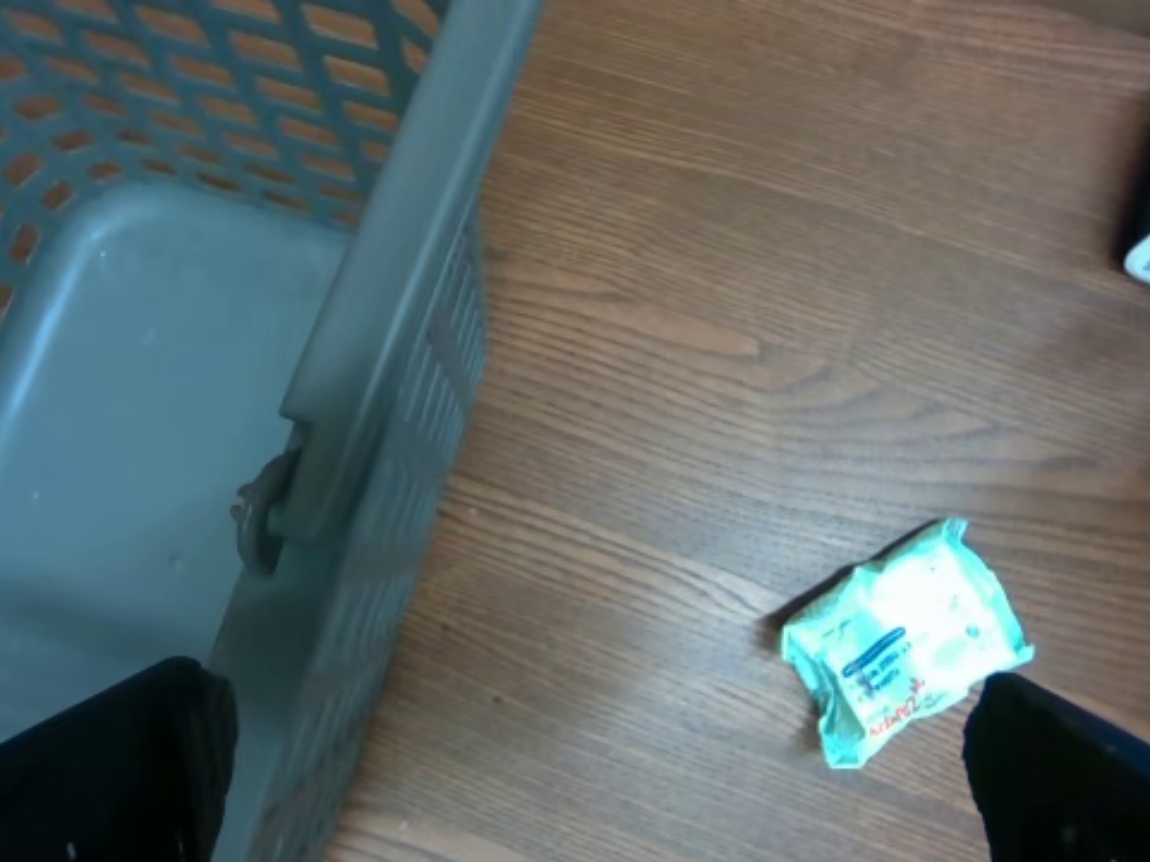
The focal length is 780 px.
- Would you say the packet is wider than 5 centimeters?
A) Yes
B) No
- A)
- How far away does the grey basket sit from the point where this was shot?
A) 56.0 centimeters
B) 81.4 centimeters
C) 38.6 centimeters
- C)
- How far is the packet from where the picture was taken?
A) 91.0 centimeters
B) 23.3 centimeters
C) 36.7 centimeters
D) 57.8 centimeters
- C)
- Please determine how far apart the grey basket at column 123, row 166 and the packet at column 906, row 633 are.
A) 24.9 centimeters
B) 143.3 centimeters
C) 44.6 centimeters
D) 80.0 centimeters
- C)
